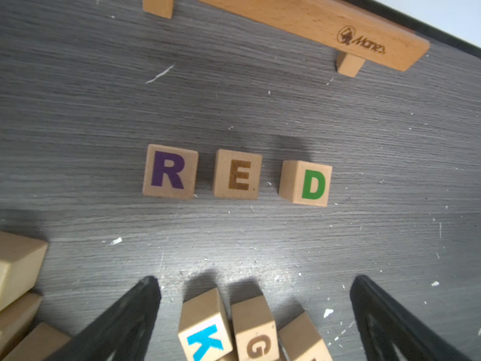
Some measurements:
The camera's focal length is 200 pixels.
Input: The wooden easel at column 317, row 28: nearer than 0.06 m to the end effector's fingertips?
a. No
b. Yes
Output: a
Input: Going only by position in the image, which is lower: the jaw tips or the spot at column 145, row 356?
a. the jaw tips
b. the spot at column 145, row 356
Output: b
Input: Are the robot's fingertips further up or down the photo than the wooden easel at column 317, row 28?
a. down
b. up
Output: a
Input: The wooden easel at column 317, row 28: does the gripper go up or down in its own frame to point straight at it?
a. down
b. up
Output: b
